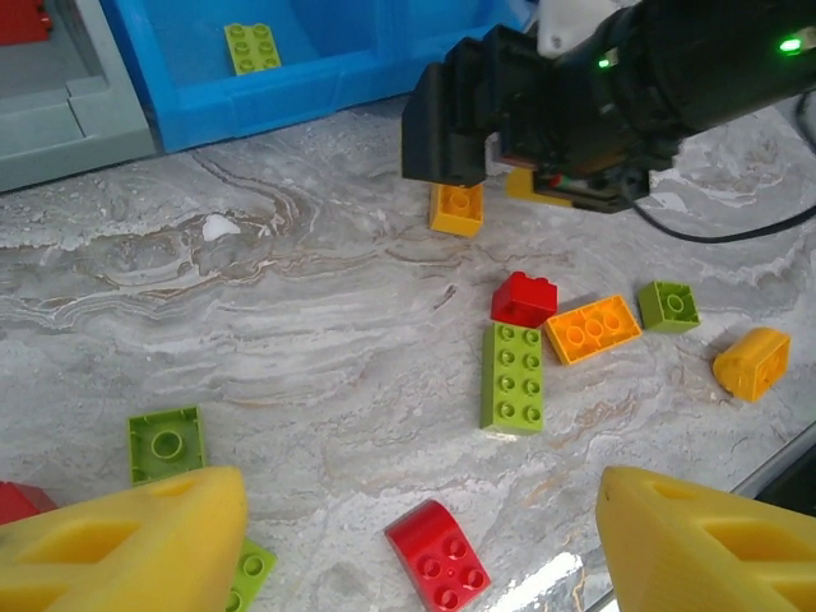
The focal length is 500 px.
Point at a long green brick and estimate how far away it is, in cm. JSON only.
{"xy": [514, 374], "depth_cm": 29.7}
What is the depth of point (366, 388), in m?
0.290
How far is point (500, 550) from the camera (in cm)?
27.3
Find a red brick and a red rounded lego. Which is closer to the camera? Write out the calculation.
Red brick: at (524, 298), depth ≈ 30.7 cm
Red rounded lego: at (437, 555), depth ≈ 24.7 cm
Comparison: 24.7 < 30.7
Closer: red rounded lego
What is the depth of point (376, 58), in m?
0.321
